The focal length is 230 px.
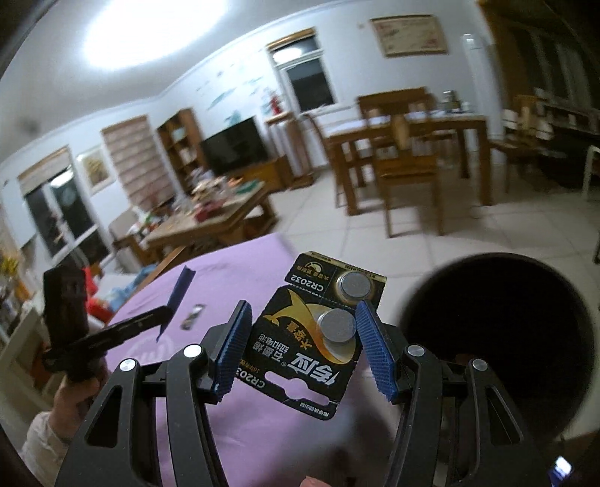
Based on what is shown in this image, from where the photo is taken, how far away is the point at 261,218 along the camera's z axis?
2488 mm

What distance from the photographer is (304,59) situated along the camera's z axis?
8.831 ft

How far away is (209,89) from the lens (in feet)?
10.55

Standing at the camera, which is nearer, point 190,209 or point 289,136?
point 190,209

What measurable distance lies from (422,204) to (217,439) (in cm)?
222.6

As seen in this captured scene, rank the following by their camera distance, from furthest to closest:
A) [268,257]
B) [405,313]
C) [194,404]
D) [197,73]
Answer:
1. [197,73]
2. [268,257]
3. [405,313]
4. [194,404]

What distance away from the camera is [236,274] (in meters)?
0.46

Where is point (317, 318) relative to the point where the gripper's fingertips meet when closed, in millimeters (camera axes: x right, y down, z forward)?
(8, 0, -6)

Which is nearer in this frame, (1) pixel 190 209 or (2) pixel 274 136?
(1) pixel 190 209

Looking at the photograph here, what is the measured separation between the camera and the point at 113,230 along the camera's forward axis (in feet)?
9.09

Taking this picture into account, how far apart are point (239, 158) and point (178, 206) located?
1425 millimetres

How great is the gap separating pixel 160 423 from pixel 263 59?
13.802ft

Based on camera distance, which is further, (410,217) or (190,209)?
(190,209)

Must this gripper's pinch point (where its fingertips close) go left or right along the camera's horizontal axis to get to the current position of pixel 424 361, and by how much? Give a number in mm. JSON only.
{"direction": "right", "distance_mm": 44}

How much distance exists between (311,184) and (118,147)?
141.15 inches

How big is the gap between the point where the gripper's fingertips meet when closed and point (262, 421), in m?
0.16

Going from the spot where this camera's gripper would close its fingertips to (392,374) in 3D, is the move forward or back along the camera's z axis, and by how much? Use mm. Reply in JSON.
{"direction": "back", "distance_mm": 60}

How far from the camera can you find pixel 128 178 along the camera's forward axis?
316.5 cm

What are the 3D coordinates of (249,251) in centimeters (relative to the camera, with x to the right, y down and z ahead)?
(-11.6, -0.3, 52.5)

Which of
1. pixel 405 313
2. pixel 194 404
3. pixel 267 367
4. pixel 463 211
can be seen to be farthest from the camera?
pixel 463 211

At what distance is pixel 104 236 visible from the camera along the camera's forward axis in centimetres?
275.3

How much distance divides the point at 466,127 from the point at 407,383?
2.00m

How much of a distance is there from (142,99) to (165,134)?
1.04 m

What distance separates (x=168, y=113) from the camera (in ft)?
12.01

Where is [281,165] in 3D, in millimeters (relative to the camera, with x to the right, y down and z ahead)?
(-291, -1319, 3357)

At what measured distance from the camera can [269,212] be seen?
8.274 feet

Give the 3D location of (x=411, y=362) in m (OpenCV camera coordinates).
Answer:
(0.040, 0.040, 0.071)
